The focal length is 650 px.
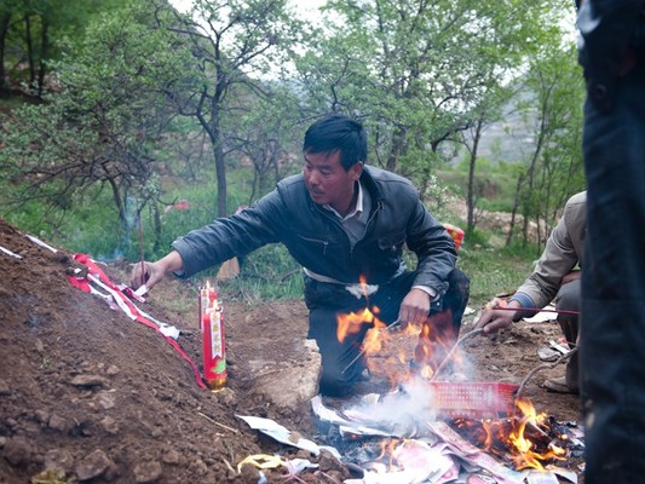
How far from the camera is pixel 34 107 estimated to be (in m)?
6.99

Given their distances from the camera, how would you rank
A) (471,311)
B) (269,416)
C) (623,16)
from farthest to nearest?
(471,311) > (269,416) > (623,16)

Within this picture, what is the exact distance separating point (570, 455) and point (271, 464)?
1.61 meters

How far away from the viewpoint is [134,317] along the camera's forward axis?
3.59 metres

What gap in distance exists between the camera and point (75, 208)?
7.23 metres

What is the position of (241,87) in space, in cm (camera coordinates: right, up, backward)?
(-92, 175, -738)

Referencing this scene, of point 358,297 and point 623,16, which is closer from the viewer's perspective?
point 623,16

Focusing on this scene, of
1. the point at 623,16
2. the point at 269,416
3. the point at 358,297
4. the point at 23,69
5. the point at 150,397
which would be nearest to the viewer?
the point at 623,16

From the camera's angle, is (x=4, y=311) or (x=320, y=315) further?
(x=320, y=315)

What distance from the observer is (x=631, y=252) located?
155cm

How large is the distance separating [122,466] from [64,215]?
17.8ft

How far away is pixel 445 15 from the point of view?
8.83m

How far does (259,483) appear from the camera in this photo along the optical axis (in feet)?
8.50

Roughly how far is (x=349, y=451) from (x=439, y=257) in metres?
1.52

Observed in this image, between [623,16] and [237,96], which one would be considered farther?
[237,96]

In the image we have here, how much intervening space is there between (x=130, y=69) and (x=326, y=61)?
199cm

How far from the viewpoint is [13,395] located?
2.52 meters

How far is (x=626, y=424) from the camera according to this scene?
1538 mm

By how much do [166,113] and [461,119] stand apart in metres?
3.91

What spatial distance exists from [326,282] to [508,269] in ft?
17.6

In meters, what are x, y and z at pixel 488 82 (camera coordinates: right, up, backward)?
(2.27, 2.18, -8.90)

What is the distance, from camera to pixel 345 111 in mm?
6957

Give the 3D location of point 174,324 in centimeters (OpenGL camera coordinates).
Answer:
(-95, -54, -420)
